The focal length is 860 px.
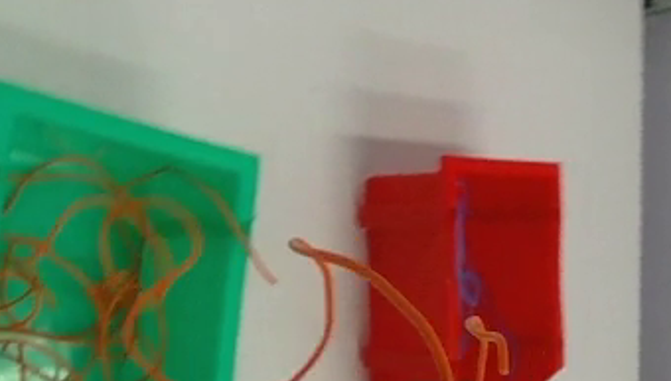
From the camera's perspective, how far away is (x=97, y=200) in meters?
0.428

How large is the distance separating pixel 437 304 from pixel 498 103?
0.230 meters

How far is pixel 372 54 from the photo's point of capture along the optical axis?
0.578 m

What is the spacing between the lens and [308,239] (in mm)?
532

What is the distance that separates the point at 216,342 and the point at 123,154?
0.297ft

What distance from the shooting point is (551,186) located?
55.8 cm

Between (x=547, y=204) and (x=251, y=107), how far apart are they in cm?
20.4

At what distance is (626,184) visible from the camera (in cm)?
79.7

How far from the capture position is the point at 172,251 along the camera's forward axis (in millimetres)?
418

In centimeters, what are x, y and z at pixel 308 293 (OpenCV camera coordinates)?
(-1.7, 6.4, 52.9)

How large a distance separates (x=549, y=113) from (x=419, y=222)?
0.257m

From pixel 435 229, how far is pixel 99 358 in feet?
0.641

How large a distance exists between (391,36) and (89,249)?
0.262 meters

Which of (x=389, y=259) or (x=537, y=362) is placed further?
(x=537, y=362)

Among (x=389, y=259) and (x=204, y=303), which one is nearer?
(x=204, y=303)

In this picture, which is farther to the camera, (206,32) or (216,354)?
(206,32)

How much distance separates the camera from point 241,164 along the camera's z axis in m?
0.399

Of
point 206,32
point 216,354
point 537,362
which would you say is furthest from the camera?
point 537,362

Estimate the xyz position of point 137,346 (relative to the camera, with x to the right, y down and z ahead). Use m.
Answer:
(-0.096, 0.076, 0.421)

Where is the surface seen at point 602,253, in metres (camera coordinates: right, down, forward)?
(0.245, 0.057, 0.761)

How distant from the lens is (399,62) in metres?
0.595

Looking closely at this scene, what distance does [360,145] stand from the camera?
1.858 ft

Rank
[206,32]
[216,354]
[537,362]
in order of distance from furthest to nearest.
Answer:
[537,362], [206,32], [216,354]
